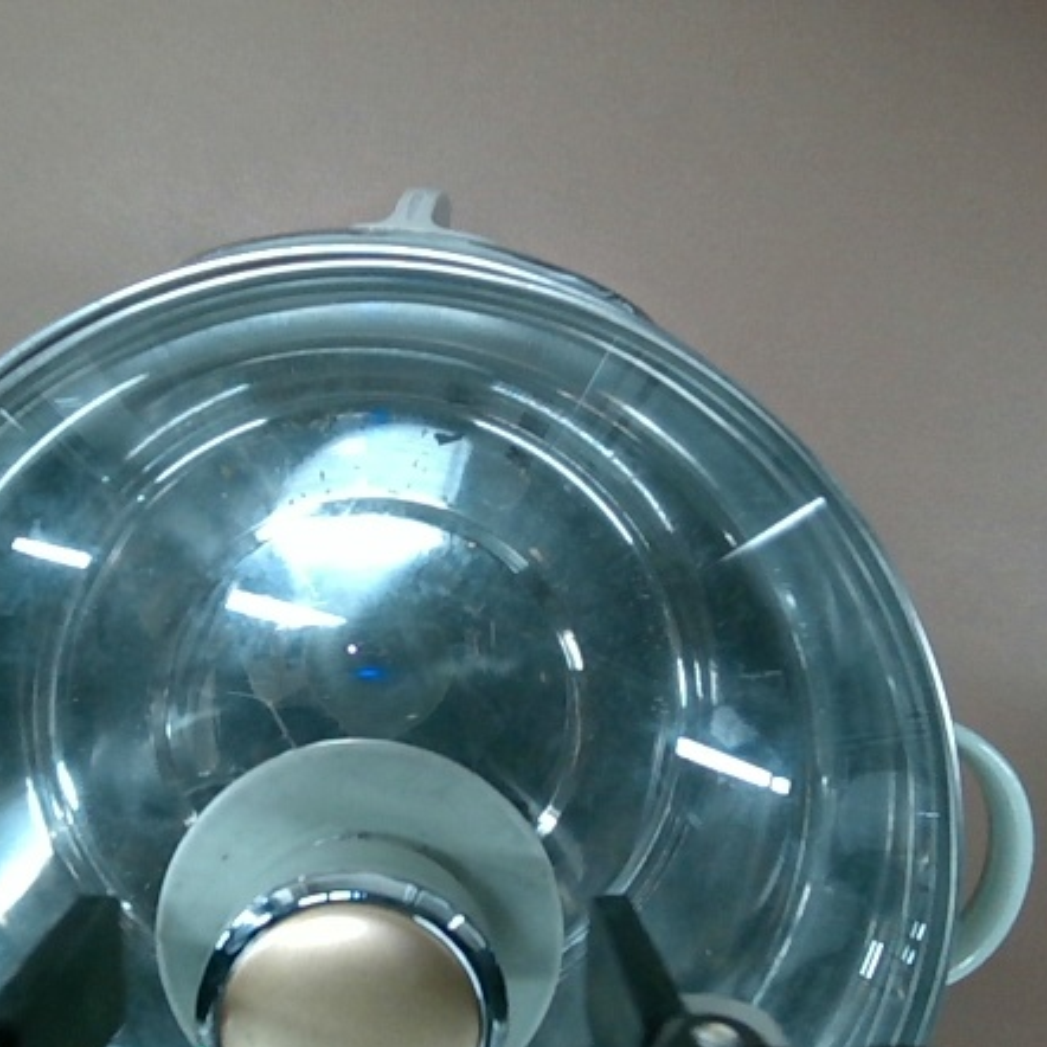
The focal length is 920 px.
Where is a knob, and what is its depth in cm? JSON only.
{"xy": [354, 1017], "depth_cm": 13.0}
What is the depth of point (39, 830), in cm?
22.4
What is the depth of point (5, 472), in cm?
19.3
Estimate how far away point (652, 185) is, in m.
0.309
